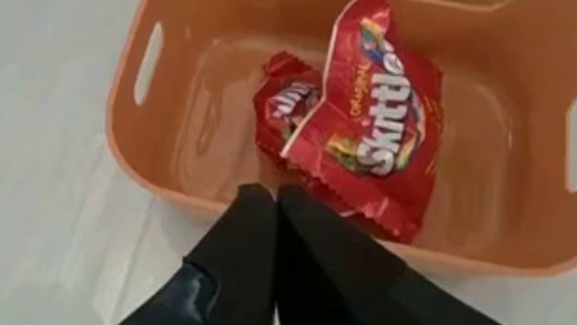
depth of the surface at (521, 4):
22.9 centimetres
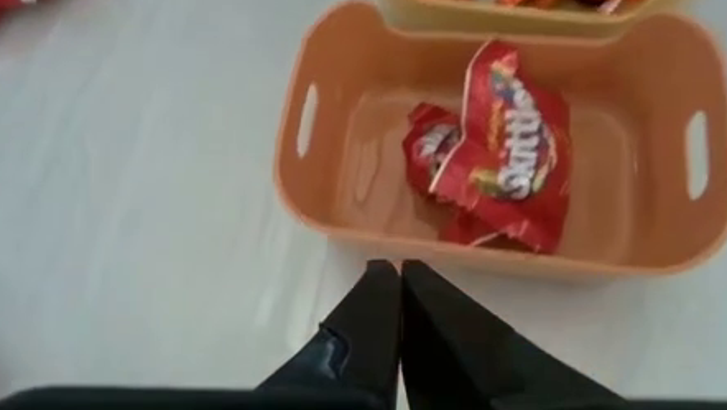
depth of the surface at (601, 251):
22.9 centimetres
